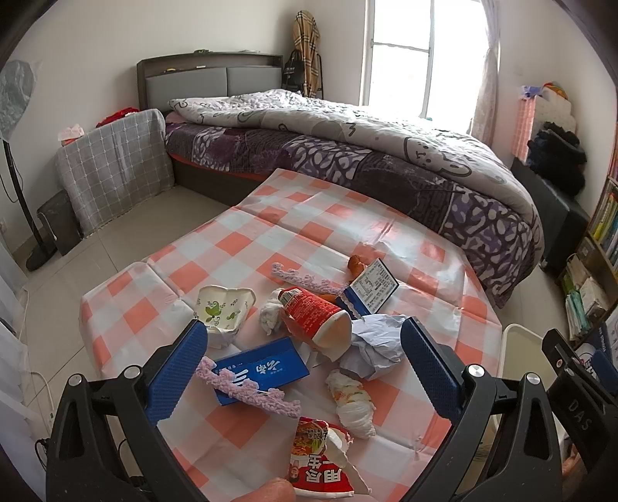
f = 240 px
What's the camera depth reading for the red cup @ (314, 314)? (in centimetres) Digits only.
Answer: 24.4
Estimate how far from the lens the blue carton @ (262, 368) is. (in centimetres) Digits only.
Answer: 23.6
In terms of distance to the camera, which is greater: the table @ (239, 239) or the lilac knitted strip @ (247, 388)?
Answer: table
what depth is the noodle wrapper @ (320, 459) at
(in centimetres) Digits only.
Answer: 14.7
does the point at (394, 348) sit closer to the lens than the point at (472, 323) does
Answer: Yes
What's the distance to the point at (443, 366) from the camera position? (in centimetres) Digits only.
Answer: 6.9
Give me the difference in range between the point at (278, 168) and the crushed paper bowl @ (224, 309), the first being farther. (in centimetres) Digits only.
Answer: 41.8
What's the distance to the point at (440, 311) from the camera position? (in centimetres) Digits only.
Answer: 33.4
